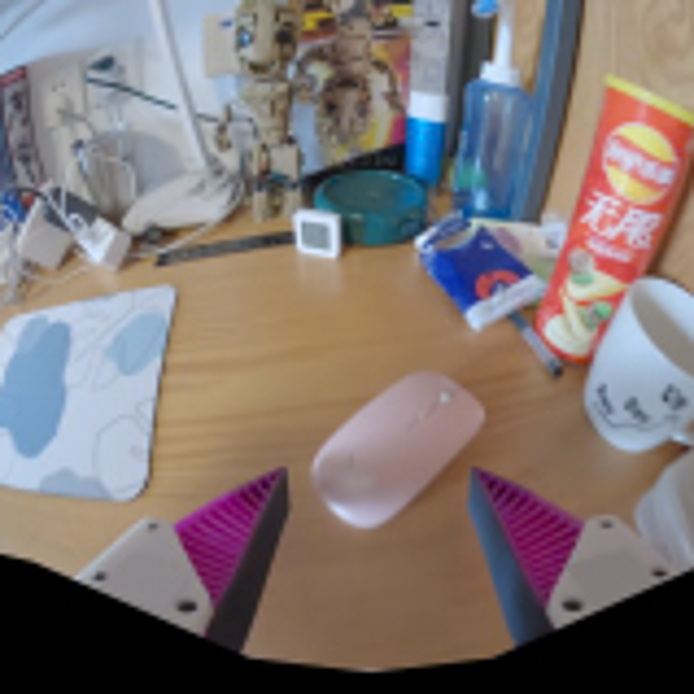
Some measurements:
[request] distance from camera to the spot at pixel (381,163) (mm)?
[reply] 449 millimetres
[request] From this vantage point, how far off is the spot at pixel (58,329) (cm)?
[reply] 30.7 centimetres
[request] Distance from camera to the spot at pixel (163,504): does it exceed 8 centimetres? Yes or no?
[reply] Yes
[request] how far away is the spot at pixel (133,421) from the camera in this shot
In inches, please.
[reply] 9.5 inches
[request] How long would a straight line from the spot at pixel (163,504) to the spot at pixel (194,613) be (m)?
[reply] 0.164 metres
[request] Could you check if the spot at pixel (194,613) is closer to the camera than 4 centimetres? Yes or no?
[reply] No
